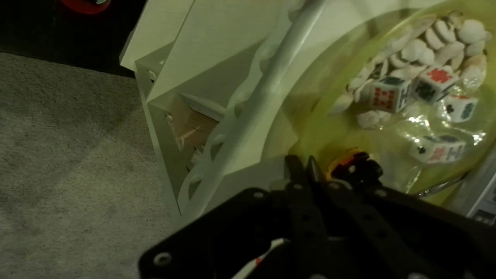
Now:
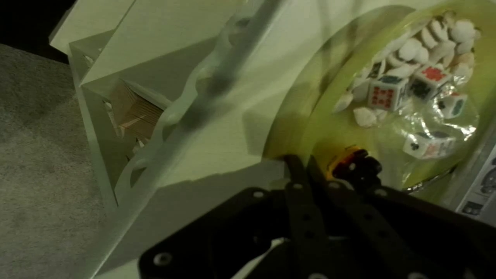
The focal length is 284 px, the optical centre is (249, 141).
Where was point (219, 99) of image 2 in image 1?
[248, 131]
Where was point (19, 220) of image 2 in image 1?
[111, 212]
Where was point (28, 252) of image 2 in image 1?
[120, 239]
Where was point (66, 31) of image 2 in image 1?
[131, 51]
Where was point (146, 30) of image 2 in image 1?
[195, 46]
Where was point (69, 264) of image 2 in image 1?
hidden
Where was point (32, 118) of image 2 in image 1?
[112, 126]
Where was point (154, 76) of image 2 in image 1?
[206, 86]
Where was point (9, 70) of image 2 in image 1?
[92, 86]
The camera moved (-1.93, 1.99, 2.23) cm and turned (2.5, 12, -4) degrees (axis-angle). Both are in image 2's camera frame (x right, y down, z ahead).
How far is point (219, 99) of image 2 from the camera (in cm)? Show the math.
Same point in image 1: (248, 131)
Lens distortion: small
Corrected for the turn = (248, 131) rotated by (-2.5, -12, 4) degrees = (188, 141)
Shift in y = 141 - 99 = 42 px
Pixels from centre = 141 - 141 = 0 px
Depth = (focal length × move down - pixels from centre × move ahead) / shift = (284 × 1.99 - 0 × 2.23) / 42 = (565.16 - 0) / 42 = 565.16 / 42 = 13.5 cm
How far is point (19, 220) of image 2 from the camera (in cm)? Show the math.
Same point in image 1: (111, 212)
Lens distortion: small
Corrected for the turn = (111, 212) rotated by (-2.5, -12, 4) degrees = (19, 223)
Shift in y = 223 - 220 = 3 px, too small to triangulate
Depth ≈ 127.7 cm
